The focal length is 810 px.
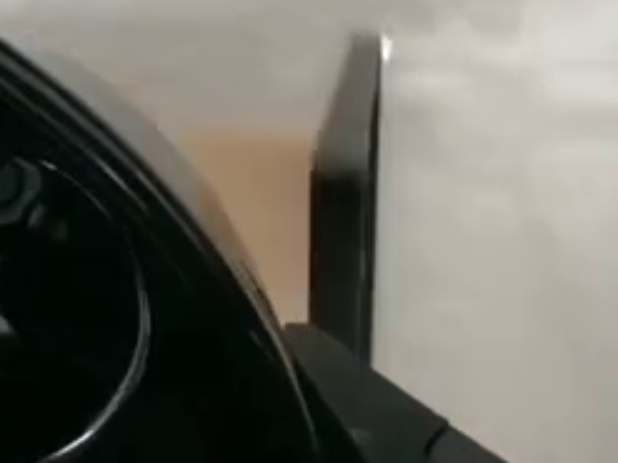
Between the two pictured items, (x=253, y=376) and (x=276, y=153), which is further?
(x=276, y=153)

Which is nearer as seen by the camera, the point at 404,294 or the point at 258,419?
the point at 258,419

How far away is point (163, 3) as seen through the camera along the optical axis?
0.335m

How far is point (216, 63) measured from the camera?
0.342 meters

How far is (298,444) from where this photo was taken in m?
0.084

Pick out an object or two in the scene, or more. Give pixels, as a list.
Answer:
- black end rail (346, 203)

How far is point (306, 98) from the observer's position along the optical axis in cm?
34.3

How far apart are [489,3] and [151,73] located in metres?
0.140

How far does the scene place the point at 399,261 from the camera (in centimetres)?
36.4

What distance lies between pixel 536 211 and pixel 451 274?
0.143ft

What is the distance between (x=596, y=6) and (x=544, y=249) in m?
0.099

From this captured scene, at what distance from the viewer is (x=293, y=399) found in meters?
0.082

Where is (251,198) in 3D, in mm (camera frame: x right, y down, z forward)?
(-26, -14, 361)

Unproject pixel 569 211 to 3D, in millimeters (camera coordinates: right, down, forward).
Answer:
(104, -8, 349)

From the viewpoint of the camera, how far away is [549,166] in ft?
1.126

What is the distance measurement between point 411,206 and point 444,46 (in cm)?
6.8

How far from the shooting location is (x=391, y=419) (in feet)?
0.257

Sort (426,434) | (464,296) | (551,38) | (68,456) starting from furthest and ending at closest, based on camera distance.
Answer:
(464,296) → (551,38) → (68,456) → (426,434)
